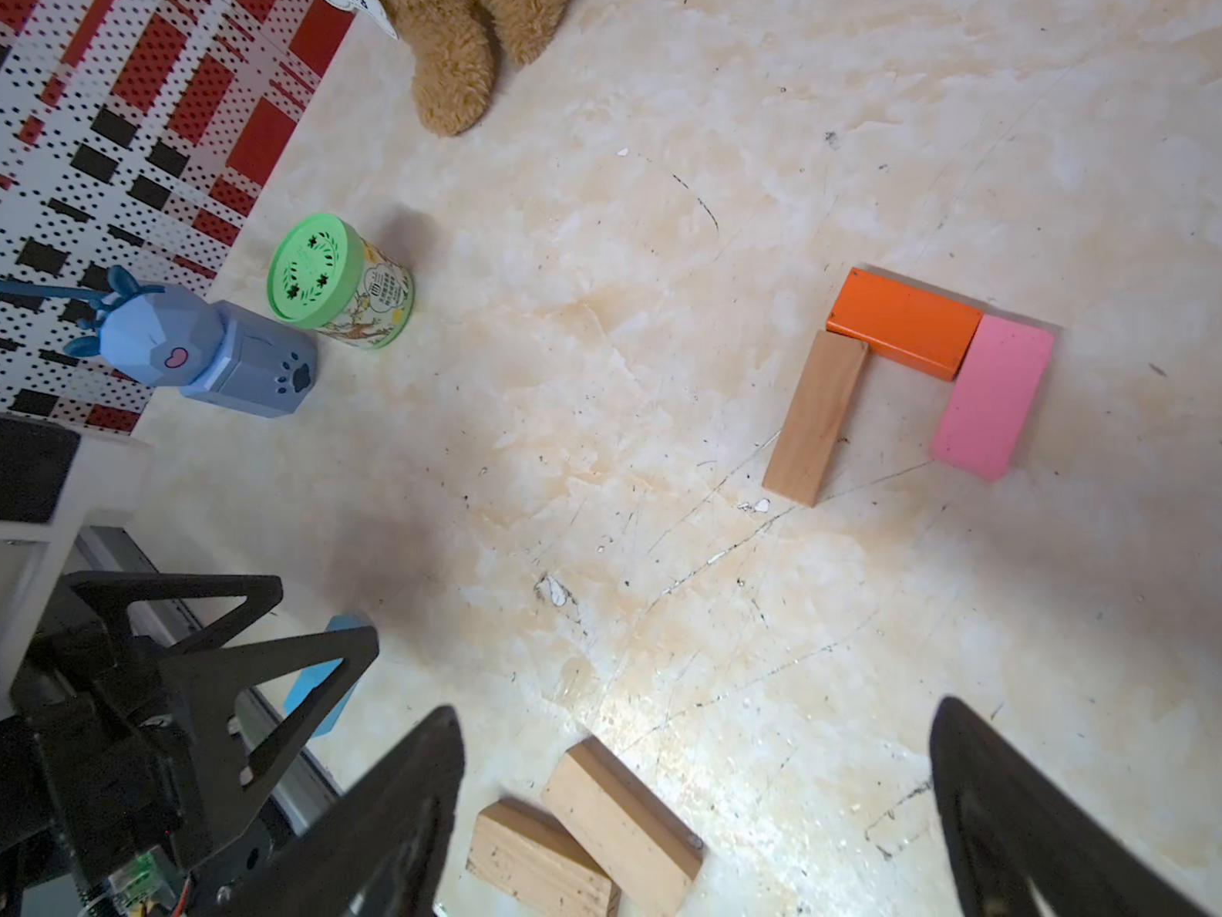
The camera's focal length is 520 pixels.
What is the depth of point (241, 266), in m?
0.424
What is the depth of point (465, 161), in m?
0.365
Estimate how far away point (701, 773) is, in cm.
23.7
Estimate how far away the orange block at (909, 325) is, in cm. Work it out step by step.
True size ≈ 5.9 cm
Endpoints: (838, 298), (967, 347)
Apparent size = √((967 - 838)² + (347 - 298)²) = 138 px
Distance from the camera = focal length × true size / apparent size = 520 × 5.9 / 138 = 22.2 cm
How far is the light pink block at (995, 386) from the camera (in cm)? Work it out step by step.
True size ≈ 6.2 cm
Endpoints: (964, 470), (1019, 324)
Apparent size = √((1019 - 964)² + (470 - 324)²) = 156 px
Distance from the camera = focal length × true size / apparent size = 520 × 6.2 / 156 = 20.7 cm
